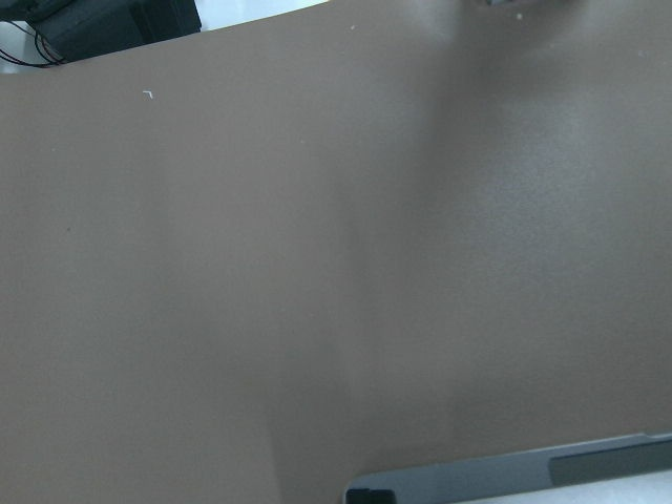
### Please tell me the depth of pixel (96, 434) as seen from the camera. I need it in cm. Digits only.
23

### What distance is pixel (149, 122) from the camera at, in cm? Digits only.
28

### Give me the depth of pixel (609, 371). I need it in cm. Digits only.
22

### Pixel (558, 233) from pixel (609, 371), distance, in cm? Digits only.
7

